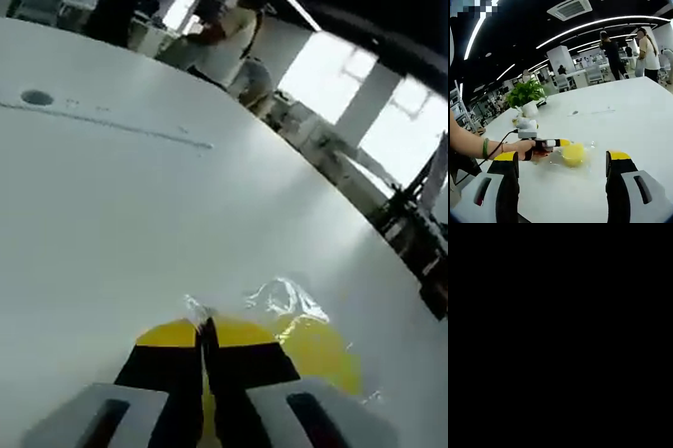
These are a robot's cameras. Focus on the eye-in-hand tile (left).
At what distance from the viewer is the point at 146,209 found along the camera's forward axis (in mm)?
202

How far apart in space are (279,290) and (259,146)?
401 millimetres

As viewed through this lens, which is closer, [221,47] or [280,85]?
[221,47]

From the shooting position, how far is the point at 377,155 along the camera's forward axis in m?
3.955

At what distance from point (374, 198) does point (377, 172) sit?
2.692m

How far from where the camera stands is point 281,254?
266mm

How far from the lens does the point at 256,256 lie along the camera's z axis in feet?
0.787

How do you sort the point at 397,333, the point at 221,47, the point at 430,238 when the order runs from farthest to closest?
the point at 221,47 > the point at 430,238 > the point at 397,333

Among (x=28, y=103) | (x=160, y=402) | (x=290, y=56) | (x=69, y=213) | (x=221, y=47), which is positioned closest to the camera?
(x=160, y=402)

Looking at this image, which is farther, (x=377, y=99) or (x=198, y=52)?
(x=377, y=99)

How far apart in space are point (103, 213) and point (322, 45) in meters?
5.849

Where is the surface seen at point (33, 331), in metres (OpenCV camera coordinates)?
(-0.084, 0.052, 0.092)

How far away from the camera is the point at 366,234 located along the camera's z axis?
0.521 meters

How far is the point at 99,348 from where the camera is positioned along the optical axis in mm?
107

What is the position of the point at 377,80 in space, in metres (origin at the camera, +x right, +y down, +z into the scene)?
(2.875, -2.480, 3.765)

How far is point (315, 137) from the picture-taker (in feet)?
14.655

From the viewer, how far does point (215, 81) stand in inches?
70.43

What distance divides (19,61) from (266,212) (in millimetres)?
427

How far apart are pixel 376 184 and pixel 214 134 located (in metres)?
1.931

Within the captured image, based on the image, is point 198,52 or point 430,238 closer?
point 430,238

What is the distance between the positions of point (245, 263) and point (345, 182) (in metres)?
2.136

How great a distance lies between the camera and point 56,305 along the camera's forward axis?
4.27 inches

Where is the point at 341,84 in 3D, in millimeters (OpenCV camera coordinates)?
(2277, -2549, 4211)
